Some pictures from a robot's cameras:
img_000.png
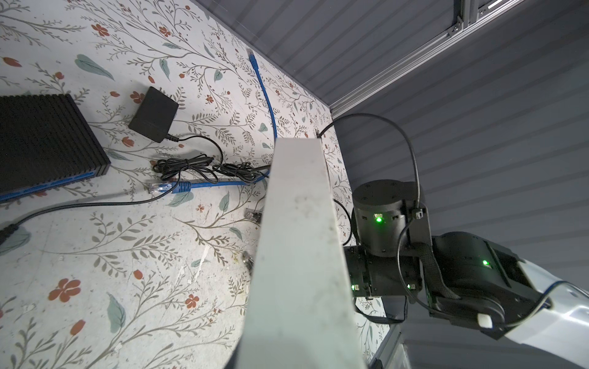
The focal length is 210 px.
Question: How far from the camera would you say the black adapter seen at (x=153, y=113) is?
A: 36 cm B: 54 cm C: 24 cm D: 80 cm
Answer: C

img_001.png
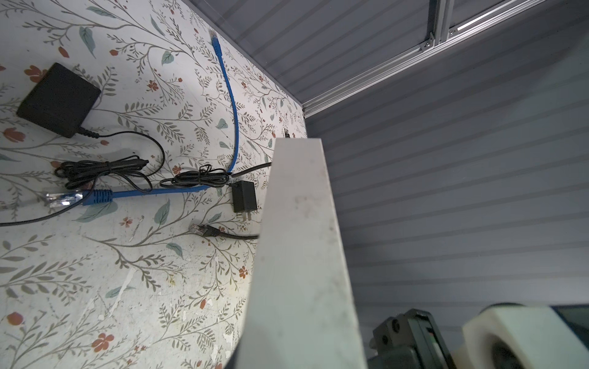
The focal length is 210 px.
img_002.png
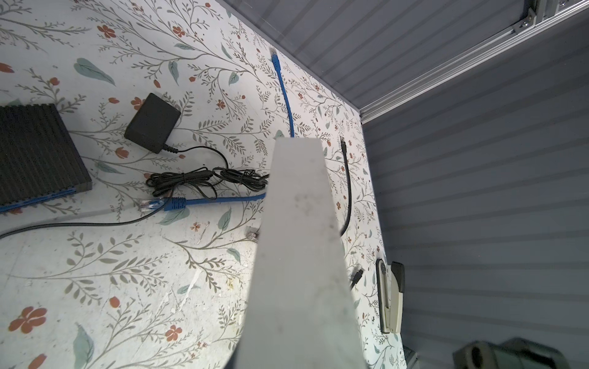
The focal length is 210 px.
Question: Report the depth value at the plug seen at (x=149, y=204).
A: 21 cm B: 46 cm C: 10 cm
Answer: A

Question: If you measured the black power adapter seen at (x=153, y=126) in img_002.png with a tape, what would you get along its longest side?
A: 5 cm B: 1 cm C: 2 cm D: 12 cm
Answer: A

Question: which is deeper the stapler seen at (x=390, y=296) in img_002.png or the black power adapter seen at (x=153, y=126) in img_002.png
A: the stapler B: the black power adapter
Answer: A

